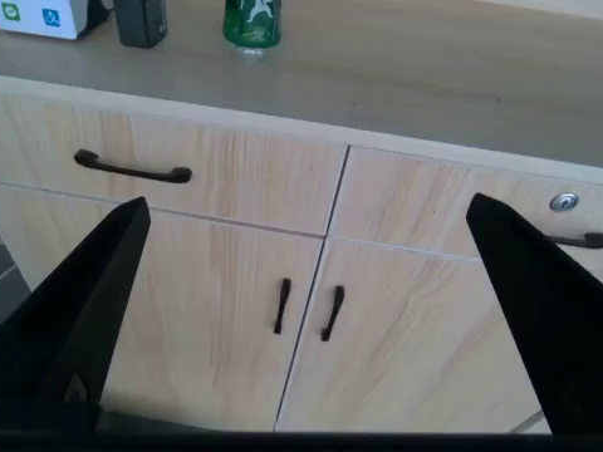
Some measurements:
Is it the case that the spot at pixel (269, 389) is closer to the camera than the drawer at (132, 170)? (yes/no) no
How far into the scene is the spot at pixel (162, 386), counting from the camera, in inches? about 37.2 in
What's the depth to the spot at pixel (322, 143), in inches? about 15.5 in
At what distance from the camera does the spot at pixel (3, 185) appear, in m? about 0.480 m
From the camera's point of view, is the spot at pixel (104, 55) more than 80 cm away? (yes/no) no
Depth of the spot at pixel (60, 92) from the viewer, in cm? about 38.1 cm
